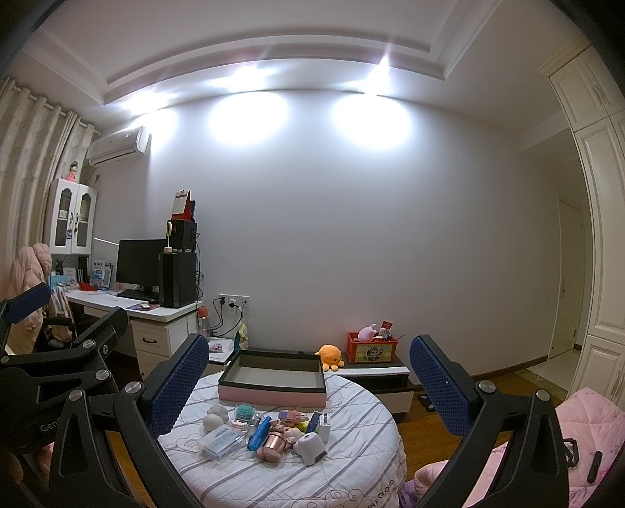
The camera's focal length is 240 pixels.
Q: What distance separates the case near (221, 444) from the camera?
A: I'd say 0.34 m.
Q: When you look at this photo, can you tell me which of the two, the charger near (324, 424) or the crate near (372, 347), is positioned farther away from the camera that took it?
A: I think the crate.
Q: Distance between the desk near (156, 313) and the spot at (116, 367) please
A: They're about 1.17 m apart.
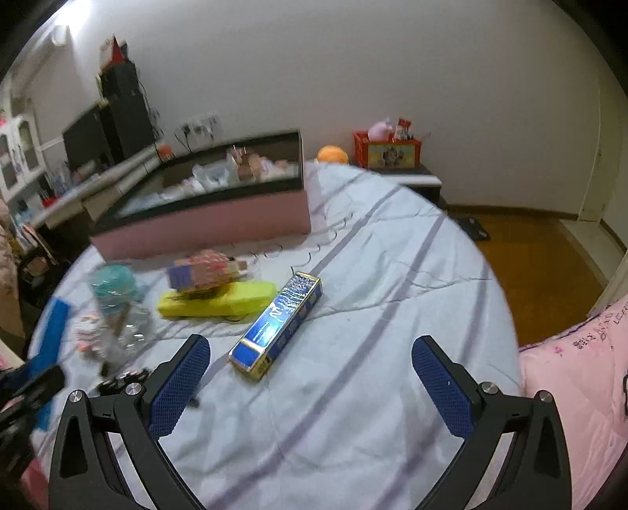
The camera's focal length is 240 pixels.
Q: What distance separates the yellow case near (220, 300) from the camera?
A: I'd say 0.16 m.
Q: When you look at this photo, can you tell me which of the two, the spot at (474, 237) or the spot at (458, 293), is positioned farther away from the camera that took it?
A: I think the spot at (474, 237).
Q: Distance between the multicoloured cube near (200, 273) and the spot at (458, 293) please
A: They're about 0.19 m apart.
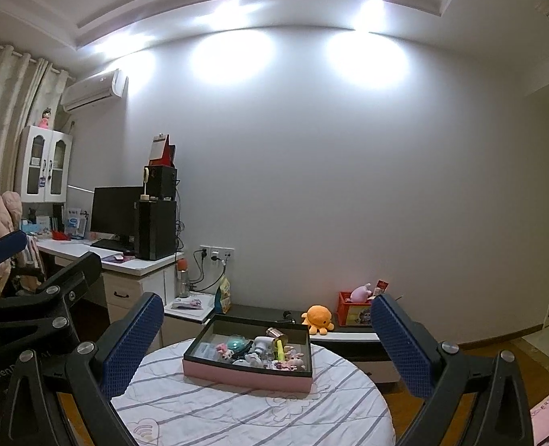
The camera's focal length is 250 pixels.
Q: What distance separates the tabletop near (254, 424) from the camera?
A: I'd say 0.33 m.
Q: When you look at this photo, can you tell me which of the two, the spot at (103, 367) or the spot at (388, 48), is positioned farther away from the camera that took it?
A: I think the spot at (388, 48).
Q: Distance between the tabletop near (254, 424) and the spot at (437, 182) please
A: They're about 1.78 m apart.
